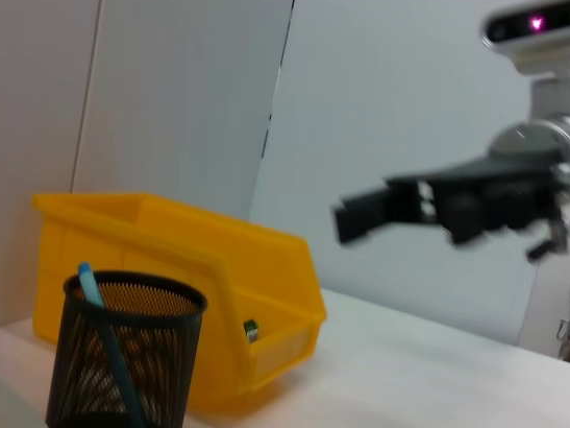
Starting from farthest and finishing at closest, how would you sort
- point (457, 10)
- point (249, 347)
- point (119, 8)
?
1. point (457, 10)
2. point (119, 8)
3. point (249, 347)

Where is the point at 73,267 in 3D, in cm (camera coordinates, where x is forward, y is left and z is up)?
(50.3, 16.8, -4.3)

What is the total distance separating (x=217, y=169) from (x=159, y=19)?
0.24m

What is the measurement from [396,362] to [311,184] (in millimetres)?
338

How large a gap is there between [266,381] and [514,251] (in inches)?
18.92

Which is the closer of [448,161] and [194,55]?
[194,55]

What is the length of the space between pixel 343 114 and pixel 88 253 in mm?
504

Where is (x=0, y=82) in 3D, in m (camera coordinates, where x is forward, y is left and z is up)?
(0.480, 0.216, 0.099)

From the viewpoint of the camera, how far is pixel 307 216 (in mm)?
929

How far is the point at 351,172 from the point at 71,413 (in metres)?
0.62

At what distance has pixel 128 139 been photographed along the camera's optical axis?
644 mm

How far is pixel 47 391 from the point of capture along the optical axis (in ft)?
1.47

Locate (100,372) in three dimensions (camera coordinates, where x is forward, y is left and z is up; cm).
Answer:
(34.2, 10.0, -8.6)

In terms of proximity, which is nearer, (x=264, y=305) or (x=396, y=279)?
(x=264, y=305)

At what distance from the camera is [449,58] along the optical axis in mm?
846

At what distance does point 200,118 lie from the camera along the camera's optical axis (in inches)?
30.00

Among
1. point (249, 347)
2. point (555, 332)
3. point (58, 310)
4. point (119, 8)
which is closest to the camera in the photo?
point (249, 347)

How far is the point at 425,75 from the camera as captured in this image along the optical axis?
2.818ft

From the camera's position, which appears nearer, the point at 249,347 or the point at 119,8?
the point at 249,347

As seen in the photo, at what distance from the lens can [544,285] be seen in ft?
8.19

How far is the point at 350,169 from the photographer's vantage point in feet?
2.96

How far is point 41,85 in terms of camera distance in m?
0.52

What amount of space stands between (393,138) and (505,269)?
0.745ft
